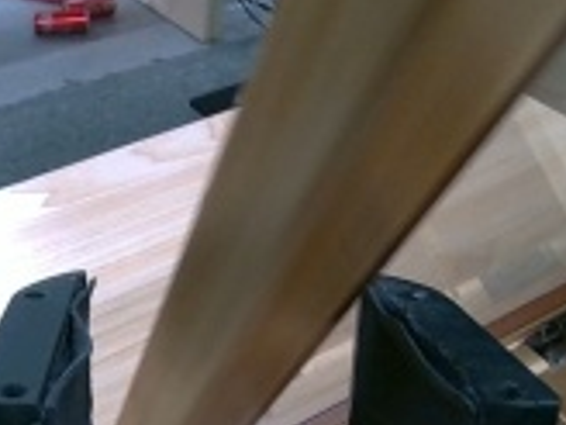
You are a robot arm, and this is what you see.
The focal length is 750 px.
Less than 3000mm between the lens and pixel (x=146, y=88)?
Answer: yes
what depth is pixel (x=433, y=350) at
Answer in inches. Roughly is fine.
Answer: Estimated at 3in.
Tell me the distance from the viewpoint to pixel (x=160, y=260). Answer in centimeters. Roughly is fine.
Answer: Looks like 38cm.
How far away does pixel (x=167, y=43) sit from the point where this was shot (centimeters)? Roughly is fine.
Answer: Its depth is about 201cm.
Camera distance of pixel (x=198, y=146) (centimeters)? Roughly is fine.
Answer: Approximately 47cm.
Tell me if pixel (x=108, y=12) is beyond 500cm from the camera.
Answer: no
